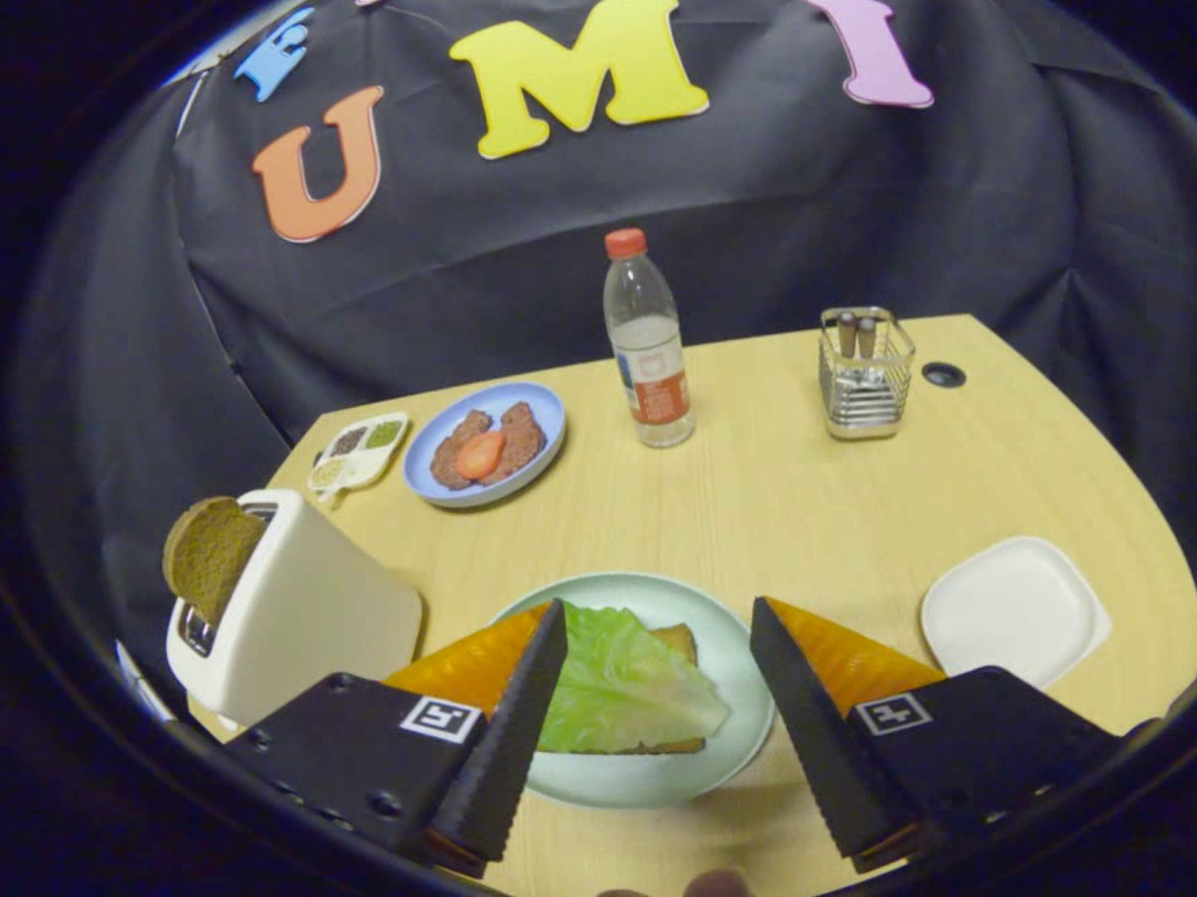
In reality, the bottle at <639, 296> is 0.058m wide.
